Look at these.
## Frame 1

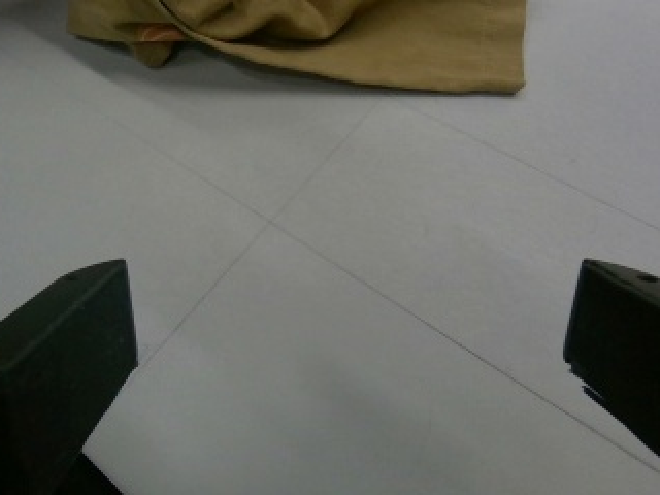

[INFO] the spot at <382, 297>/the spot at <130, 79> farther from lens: The spot at <130, 79>
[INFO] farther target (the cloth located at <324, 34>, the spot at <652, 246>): The cloth located at <324, 34>
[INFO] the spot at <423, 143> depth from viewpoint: 22cm
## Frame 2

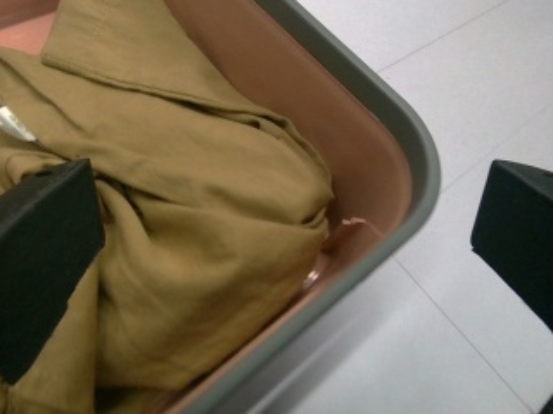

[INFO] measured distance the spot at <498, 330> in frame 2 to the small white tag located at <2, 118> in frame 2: 26cm
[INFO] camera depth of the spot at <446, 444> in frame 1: 15cm
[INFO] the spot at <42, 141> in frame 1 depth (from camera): 21cm
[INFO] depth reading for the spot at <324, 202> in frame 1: 20cm
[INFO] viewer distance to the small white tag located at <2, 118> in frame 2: 15cm
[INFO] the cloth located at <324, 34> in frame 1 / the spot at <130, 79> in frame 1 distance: 10cm
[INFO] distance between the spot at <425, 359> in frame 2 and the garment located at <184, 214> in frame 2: 14cm
